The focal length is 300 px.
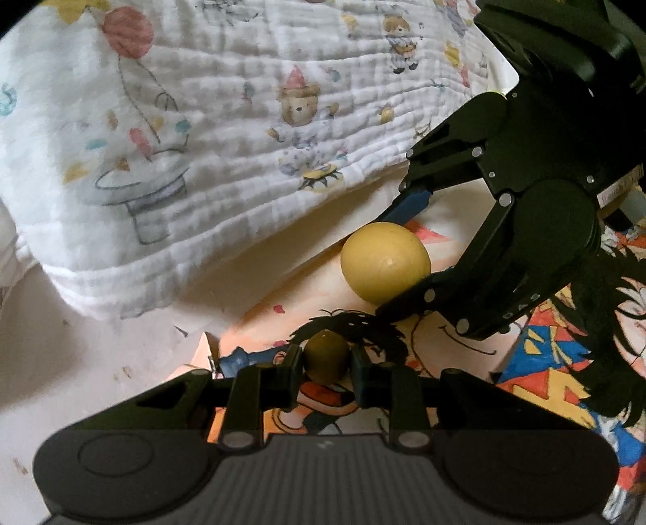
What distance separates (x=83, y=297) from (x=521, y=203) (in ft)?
0.584

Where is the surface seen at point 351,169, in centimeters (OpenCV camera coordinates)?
(1.6, -7.0, 18.1)

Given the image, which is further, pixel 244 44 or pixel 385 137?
pixel 385 137

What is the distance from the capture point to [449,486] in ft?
0.134

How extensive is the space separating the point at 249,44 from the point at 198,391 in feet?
0.504

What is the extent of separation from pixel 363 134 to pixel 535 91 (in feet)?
0.382

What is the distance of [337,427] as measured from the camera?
0.464 feet

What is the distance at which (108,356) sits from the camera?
0.476 ft

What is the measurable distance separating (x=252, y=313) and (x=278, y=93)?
0.477ft

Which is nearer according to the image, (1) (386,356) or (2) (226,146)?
(2) (226,146)

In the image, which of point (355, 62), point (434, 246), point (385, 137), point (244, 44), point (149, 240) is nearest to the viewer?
point (149, 240)

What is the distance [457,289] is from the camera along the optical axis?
5.27 inches

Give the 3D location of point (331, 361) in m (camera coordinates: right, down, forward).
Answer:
(0.003, 0.044, 0.156)

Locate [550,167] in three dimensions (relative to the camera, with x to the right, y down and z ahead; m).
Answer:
(0.103, -0.052, 0.101)

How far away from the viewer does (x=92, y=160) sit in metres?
0.062

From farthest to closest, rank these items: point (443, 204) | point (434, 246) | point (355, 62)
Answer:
point (443, 204)
point (434, 246)
point (355, 62)

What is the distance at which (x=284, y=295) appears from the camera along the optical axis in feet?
0.710

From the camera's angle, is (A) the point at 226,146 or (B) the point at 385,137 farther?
(B) the point at 385,137

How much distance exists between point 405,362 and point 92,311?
0.157 metres

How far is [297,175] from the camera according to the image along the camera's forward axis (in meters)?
0.149

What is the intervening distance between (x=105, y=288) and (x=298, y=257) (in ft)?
0.417

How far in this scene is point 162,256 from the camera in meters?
0.088

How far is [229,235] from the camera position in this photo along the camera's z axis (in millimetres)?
113
